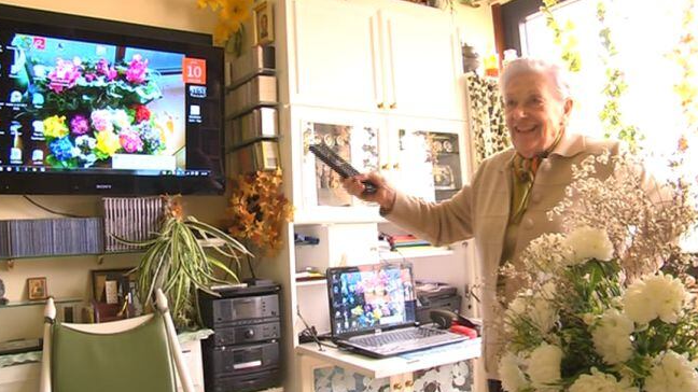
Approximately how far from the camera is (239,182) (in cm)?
255

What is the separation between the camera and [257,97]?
8.11ft

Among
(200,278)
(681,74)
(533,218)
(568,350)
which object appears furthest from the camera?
(681,74)

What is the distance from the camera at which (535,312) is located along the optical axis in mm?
805

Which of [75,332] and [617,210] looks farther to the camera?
[75,332]

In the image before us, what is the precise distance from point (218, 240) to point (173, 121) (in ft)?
1.79

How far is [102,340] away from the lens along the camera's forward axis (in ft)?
6.09

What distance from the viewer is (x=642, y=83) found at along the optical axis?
2839 millimetres

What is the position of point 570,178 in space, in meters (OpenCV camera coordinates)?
(0.57, -0.05, 1.47)

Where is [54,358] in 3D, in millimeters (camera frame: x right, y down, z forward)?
(-943, 519, 1772)

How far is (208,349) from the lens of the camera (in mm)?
2280

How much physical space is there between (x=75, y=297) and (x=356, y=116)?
4.80 feet

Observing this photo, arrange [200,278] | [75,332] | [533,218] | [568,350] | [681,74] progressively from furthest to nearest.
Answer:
[681,74] → [200,278] → [75,332] → [533,218] → [568,350]

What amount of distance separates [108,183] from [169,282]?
48 centimetres

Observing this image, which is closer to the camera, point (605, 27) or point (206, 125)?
point (206, 125)

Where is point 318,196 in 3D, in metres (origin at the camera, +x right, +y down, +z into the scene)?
(-0.14, 0.00, 2.53)

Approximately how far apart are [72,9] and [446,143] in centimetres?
190

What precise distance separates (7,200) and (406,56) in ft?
6.31

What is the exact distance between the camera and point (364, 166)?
2684mm

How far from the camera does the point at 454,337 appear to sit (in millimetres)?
2447

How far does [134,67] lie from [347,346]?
145cm

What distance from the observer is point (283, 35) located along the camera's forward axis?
2.49 meters
